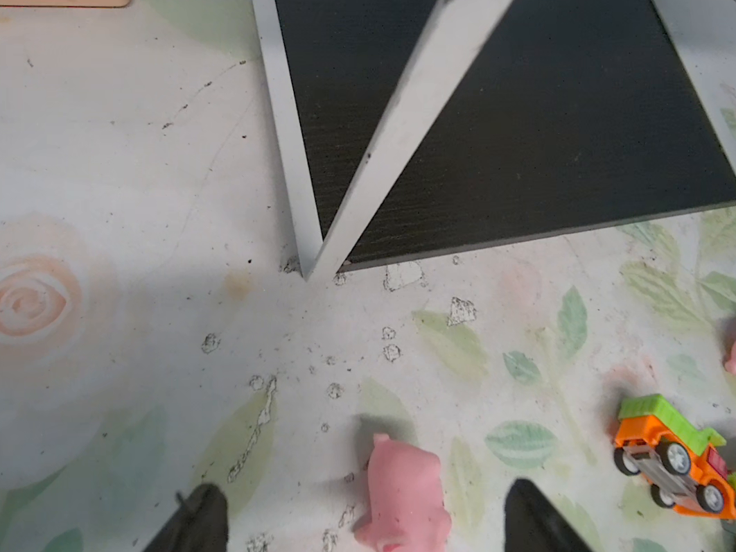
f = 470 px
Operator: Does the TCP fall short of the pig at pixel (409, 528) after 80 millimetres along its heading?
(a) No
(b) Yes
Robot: a
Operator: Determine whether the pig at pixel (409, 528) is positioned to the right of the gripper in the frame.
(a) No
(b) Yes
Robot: b
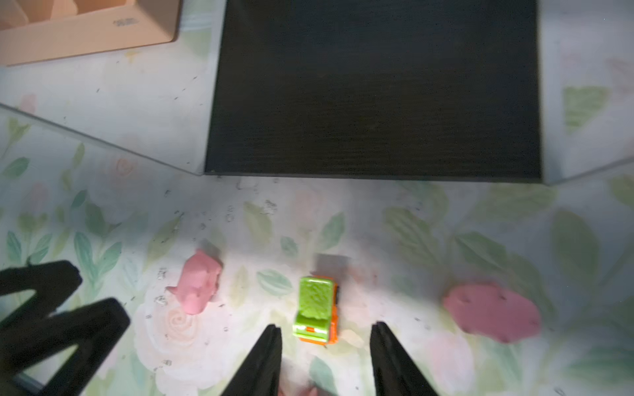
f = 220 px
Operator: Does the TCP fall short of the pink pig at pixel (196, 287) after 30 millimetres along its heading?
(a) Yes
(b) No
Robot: a
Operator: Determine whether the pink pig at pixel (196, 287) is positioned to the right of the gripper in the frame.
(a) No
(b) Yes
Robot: a
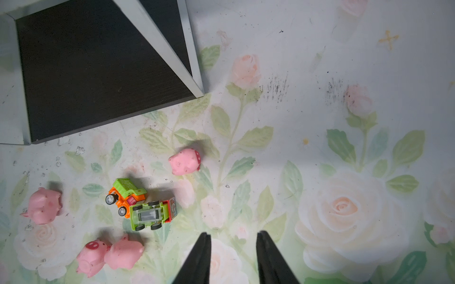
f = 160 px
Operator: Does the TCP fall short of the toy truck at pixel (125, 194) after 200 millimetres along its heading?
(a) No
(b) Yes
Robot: a
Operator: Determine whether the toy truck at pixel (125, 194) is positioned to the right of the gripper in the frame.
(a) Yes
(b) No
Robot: b
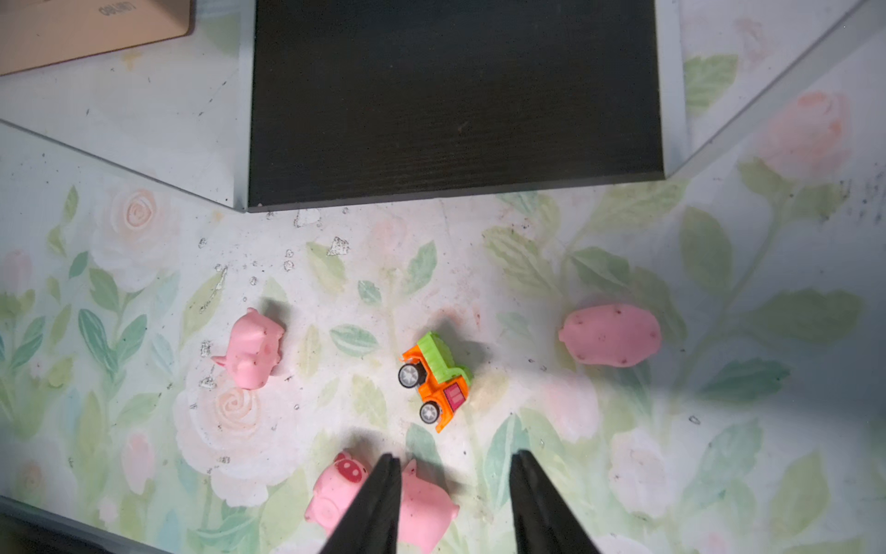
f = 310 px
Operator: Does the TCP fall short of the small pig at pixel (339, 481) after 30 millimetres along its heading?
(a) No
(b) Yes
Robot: b
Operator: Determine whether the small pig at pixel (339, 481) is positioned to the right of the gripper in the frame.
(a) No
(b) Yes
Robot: a
